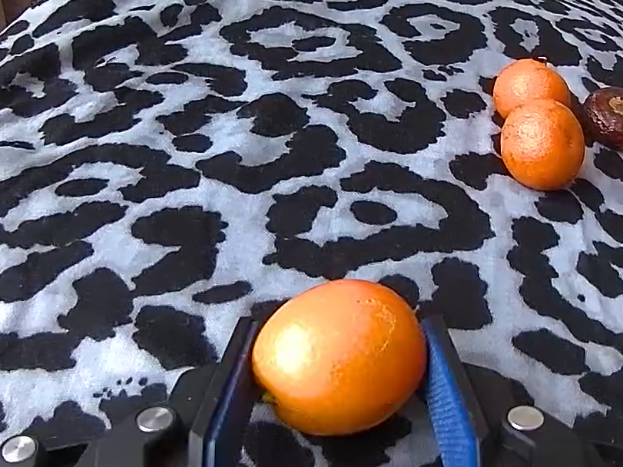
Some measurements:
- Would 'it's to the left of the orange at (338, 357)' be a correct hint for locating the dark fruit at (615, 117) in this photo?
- No.
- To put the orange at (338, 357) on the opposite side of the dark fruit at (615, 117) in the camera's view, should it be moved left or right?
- Right.
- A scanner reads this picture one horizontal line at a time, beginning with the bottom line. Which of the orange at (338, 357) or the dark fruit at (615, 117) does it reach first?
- The orange.
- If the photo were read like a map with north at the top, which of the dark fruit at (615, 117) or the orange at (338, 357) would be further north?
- The dark fruit.
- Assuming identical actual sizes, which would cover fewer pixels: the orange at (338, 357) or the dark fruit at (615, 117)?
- The dark fruit.
